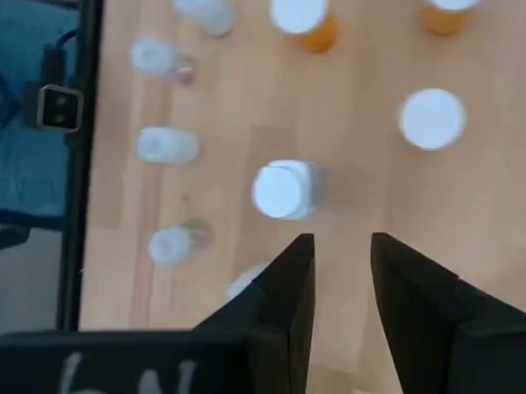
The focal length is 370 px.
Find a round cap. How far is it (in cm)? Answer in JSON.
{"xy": [433, 117], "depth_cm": 27.0}
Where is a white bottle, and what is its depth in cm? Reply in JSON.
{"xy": [287, 181], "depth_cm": 27.8}
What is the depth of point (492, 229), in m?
0.325
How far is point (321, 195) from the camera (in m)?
0.349
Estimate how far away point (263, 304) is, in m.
0.066
